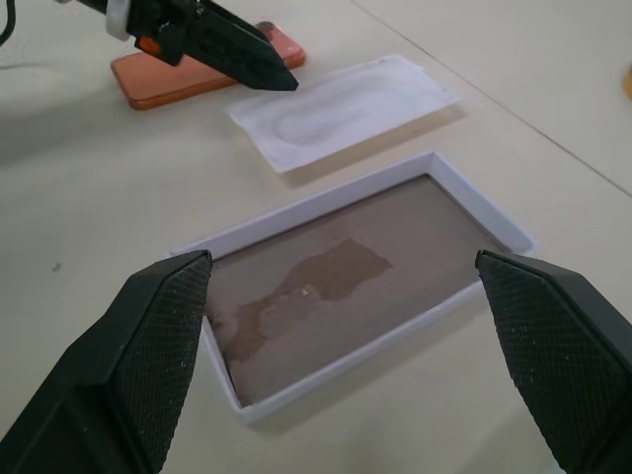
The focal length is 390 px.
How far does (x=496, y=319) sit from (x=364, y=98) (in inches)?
10.84

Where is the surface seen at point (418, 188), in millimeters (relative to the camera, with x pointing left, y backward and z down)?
(-73, -265, -33)

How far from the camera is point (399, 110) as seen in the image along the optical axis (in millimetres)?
322

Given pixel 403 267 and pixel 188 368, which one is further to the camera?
pixel 403 267

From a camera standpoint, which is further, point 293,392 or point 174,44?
point 174,44

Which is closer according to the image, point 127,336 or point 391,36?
point 127,336

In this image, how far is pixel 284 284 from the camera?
0.219m

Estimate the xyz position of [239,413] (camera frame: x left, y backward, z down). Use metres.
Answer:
(0.032, -0.173, 0.079)

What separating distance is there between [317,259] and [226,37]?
168mm

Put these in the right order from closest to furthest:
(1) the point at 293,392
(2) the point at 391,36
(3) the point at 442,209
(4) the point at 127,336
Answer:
(4) the point at 127,336, (1) the point at 293,392, (3) the point at 442,209, (2) the point at 391,36

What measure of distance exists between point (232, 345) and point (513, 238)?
176 millimetres

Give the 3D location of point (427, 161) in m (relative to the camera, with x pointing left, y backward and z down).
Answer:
(-0.082, -0.274, -0.053)

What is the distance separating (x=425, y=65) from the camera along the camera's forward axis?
370 millimetres

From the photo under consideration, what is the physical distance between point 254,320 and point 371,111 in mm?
203

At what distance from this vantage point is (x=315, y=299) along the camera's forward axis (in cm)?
21.3

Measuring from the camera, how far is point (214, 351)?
0.190m

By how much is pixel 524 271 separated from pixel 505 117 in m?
0.287

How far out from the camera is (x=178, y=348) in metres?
0.078

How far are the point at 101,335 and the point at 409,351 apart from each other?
15.8 cm

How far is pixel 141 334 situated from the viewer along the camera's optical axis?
6.3cm

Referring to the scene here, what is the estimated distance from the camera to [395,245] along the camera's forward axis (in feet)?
0.773

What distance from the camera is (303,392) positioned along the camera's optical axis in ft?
0.589

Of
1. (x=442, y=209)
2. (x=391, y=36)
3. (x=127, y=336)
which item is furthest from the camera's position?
(x=391, y=36)
